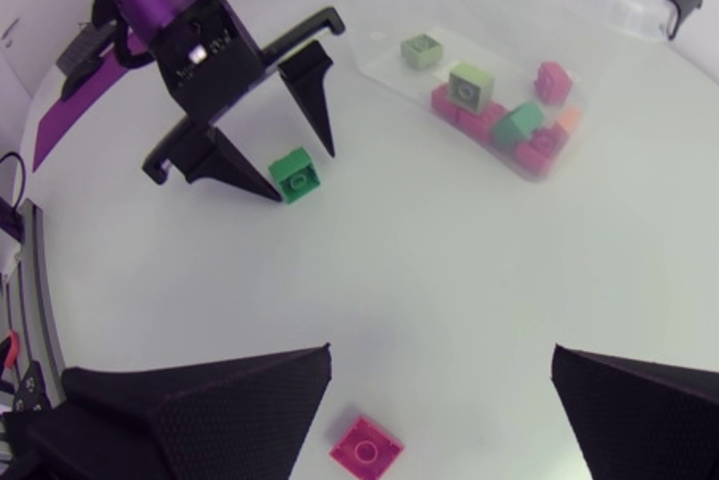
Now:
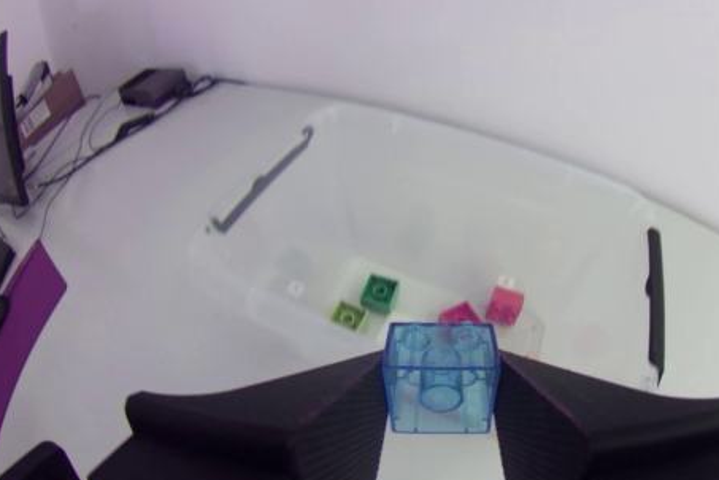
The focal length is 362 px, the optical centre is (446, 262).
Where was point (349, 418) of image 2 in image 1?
on the gripper
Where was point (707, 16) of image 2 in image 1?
out of view
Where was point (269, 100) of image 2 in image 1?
out of view
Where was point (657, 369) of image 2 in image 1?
[674, 9]
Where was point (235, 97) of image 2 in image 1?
out of view
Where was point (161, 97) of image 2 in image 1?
out of view
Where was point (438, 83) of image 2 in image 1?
out of view
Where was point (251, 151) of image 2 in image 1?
out of view
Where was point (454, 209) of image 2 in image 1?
out of view
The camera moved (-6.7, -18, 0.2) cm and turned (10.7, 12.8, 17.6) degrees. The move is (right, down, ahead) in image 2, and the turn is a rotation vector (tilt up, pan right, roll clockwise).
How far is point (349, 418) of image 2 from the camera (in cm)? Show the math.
In image 1: it moves with the camera, so can't triangulate
Estimated depth ≈ 6.3 cm
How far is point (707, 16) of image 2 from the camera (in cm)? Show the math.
In image 1: out of view, so can't triangulate
Estimated depth ≈ 28.6 cm
